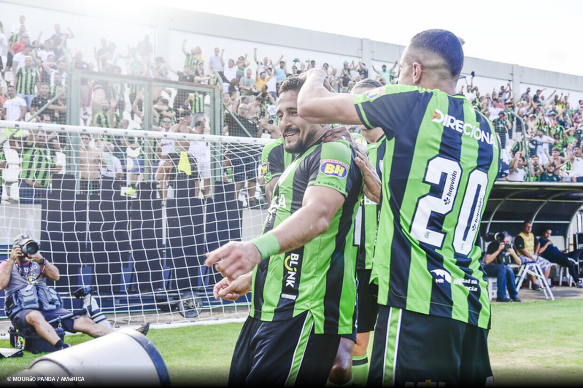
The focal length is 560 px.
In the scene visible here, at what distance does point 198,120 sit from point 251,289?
811cm

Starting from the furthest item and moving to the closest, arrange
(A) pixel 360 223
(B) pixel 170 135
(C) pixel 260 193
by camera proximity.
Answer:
(C) pixel 260 193, (B) pixel 170 135, (A) pixel 360 223

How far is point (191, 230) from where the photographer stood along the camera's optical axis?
8750 mm

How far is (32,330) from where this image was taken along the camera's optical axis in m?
6.27

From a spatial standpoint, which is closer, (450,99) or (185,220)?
(450,99)

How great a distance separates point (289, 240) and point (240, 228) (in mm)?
6823

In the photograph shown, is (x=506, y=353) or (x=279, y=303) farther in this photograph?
(x=506, y=353)

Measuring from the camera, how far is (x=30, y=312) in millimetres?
6273

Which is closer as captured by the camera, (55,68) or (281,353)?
(281,353)

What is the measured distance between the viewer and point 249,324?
2650 millimetres

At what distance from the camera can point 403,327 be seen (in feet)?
6.98

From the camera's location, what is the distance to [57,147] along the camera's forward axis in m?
9.25

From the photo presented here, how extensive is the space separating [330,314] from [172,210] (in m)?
6.47

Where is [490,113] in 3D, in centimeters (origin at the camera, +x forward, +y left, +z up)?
(1769, -632, 257)

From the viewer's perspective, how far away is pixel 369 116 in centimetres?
217

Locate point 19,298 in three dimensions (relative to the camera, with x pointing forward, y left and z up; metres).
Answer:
(6.44, 3.16, -1.21)

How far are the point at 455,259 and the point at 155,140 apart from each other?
734cm

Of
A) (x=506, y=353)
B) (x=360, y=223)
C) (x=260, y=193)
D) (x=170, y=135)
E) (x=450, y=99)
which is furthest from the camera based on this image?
(x=260, y=193)

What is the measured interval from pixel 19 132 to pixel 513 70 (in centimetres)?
1807

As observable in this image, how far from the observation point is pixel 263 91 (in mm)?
13188

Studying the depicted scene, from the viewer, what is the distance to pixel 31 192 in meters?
8.96

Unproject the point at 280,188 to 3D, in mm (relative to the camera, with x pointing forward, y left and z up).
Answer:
(2791, 53, 27)

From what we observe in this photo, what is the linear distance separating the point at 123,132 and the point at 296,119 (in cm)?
466
